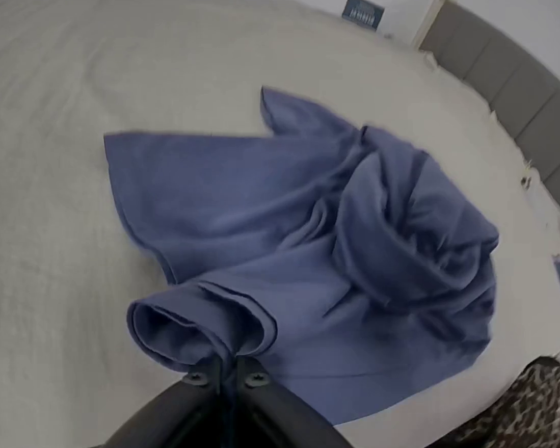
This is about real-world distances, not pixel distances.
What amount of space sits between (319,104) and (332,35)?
1.438ft

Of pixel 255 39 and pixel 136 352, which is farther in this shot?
pixel 255 39

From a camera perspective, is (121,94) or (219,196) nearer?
(219,196)

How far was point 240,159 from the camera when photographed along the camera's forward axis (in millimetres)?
255

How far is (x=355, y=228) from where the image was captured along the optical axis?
20.8 centimetres

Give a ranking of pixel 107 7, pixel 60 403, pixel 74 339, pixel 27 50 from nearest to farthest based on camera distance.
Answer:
1. pixel 60 403
2. pixel 74 339
3. pixel 27 50
4. pixel 107 7

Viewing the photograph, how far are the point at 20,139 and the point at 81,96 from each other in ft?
0.29

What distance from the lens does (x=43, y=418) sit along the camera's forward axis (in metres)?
0.10

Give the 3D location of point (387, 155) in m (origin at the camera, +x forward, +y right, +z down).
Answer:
(0.256, 0.101, -0.063)

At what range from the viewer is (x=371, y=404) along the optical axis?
7.11 inches

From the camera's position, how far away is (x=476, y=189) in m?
0.44

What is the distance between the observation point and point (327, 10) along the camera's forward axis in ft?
3.12

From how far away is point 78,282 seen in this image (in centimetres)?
15.3

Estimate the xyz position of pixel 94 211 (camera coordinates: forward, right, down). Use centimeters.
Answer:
(18.6, -13.8, -1.1)

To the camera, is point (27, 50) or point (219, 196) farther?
point (27, 50)

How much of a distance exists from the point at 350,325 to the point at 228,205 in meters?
0.13

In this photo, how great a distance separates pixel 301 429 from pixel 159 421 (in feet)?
0.12

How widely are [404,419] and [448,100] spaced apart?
2.496ft

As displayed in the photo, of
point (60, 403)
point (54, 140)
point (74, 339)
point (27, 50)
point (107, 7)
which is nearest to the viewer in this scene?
point (60, 403)

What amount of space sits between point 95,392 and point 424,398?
0.831ft

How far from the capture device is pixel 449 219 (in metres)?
0.22

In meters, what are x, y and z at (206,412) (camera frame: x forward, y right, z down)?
(0.071, -0.020, 0.056)

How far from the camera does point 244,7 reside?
60.6 cm
